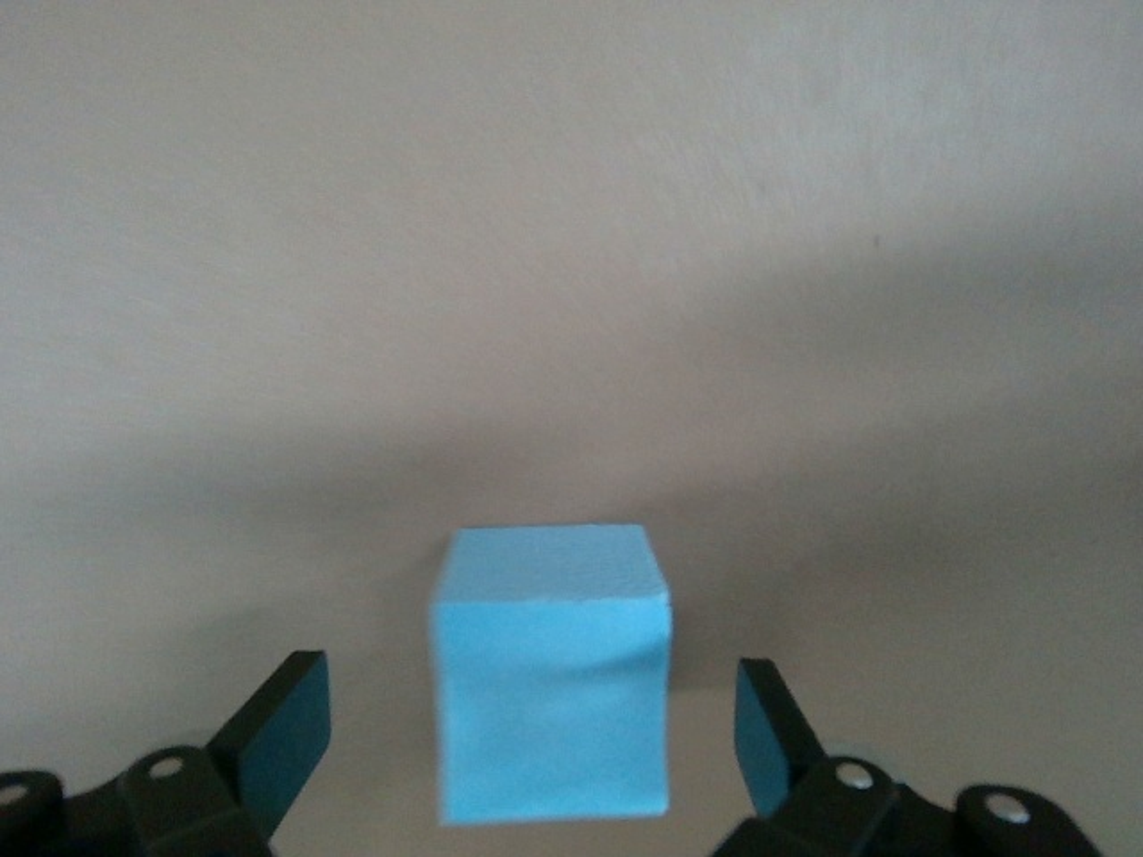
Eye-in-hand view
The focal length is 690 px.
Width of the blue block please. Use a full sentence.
Measured across, the blue block comes to 0.051 metres.
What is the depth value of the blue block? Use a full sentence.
The camera depth at the blue block is 0.153 metres.
